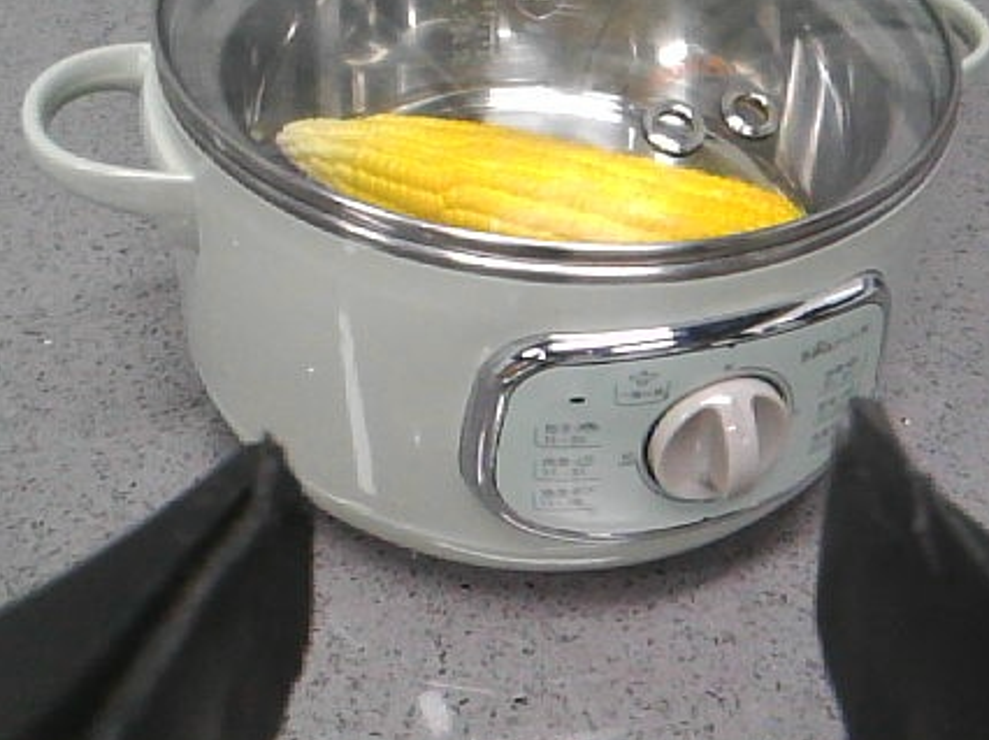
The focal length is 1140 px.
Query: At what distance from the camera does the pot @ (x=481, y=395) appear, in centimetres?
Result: 28.0 centimetres
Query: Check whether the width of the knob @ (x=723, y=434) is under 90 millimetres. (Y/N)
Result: Y
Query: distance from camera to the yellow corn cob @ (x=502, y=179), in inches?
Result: 12.6 inches
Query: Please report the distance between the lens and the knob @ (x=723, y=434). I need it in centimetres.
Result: 29.0 centimetres
